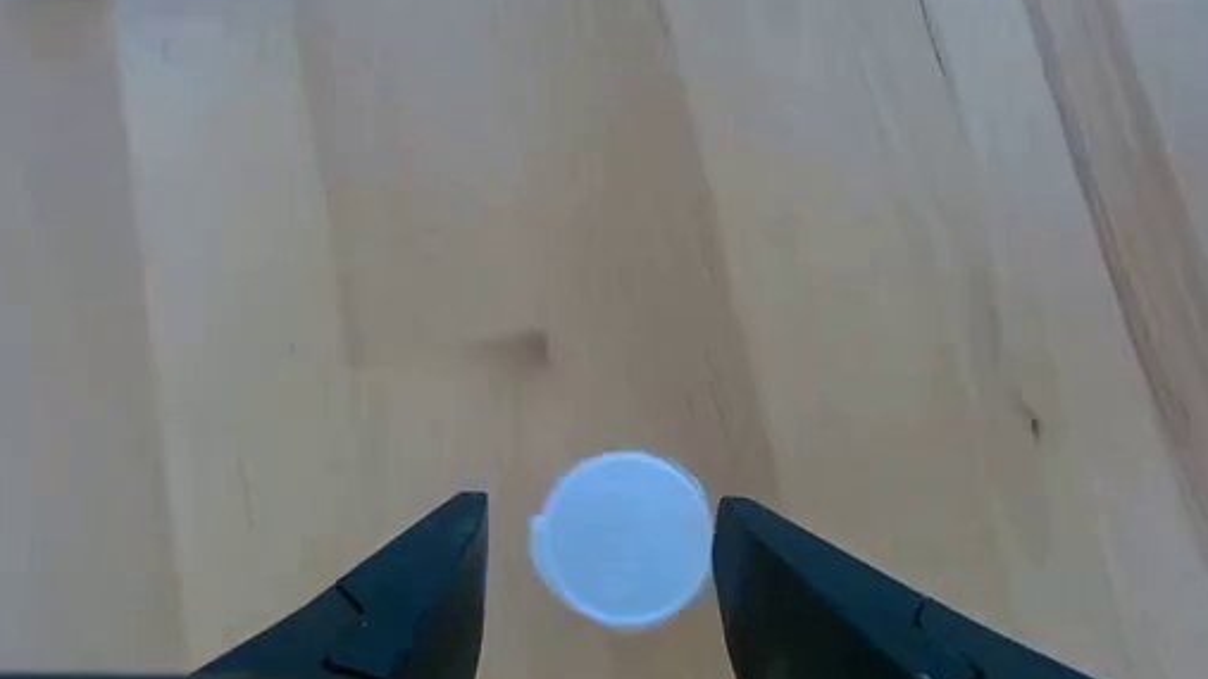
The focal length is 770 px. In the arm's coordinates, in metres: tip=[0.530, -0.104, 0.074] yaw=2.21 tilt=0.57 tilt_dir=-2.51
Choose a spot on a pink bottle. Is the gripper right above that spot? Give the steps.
Pink bottle: at (625, 537)
Where the gripper would land: (598, 535)
Error right in the image ~ 0.004 m
Error up in the image ~ 0.000 m
Image right, in the arm's axes = (cos(yaw), sin(yaw)) = (cos(2.21), sin(2.21)) = (-0.597, 0.803)
Image up, in the arm's axes = (-sin(yaw), cos(yaw)) = (-0.803, -0.597)
Move = error right * image right + error up * image up = 0.004 * (-0.597, 0.803) + 0.000 * (-0.803, -0.597) = (-0.002, 0.003) m
Goal = tip + move = (0.530, -0.104) + (-0.002, 0.003) = (0.528, -0.101) m
Length of the move = sqrt((-0.002)**2 + 0.003**2) = 0.004 m
Lined up (within 0.02 m)? 0.004 < 0.02, so yes
